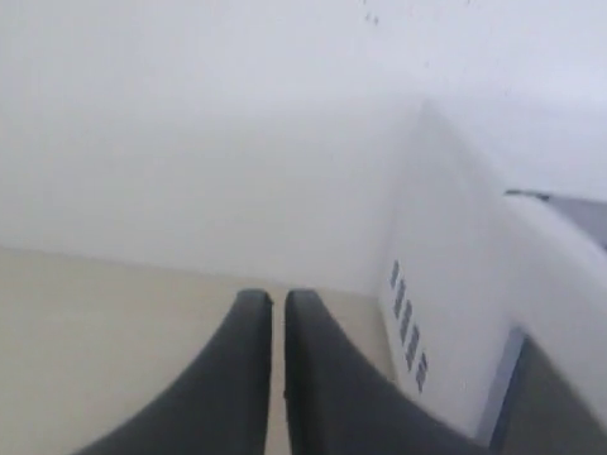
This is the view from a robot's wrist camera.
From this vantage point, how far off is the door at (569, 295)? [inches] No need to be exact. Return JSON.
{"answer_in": 13}
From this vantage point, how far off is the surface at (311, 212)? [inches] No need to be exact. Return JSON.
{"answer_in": 28}
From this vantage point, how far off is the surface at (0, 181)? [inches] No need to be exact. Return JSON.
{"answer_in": 27}
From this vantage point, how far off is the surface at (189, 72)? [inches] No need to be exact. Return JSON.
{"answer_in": 25}
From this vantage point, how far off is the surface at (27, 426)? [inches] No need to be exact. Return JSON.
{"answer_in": 20}
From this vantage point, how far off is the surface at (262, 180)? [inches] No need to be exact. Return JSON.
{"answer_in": 27}
